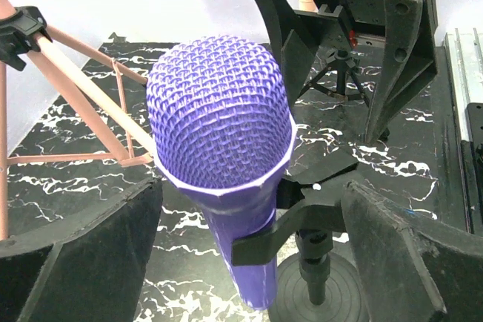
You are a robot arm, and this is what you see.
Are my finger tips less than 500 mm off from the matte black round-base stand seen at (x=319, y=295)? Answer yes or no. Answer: yes
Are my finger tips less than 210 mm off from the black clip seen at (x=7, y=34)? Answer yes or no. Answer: no
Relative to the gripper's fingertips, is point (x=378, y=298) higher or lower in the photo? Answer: lower
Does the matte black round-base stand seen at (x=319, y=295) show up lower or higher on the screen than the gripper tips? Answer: lower
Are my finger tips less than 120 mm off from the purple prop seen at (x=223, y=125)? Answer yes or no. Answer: yes
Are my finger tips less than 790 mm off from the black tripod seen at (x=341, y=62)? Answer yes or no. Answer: yes
